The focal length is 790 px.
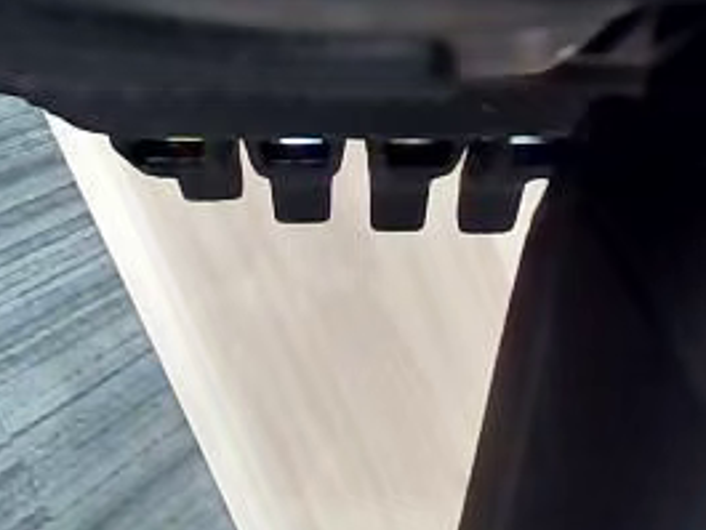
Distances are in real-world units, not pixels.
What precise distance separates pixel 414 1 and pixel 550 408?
31 mm

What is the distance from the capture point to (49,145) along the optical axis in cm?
55.3

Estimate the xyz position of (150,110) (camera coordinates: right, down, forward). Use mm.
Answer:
(-21, -16, 82)

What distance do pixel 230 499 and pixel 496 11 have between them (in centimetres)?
62.4

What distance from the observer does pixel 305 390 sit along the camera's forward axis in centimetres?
61.6

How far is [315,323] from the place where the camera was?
0.627 metres

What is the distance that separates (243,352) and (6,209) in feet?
0.618

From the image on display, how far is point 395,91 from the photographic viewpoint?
6.9 centimetres

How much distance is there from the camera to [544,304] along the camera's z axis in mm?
61

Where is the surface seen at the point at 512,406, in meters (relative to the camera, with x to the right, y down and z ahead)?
(0.013, 0.012, 0.065)

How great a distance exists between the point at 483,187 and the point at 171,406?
52.9 centimetres

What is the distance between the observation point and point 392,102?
7.7cm

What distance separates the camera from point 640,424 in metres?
0.052

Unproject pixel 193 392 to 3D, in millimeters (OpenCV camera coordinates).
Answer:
(-122, 98, 607)

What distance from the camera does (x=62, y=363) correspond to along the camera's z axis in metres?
0.552

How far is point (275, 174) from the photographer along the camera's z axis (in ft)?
0.433

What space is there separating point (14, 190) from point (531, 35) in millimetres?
535
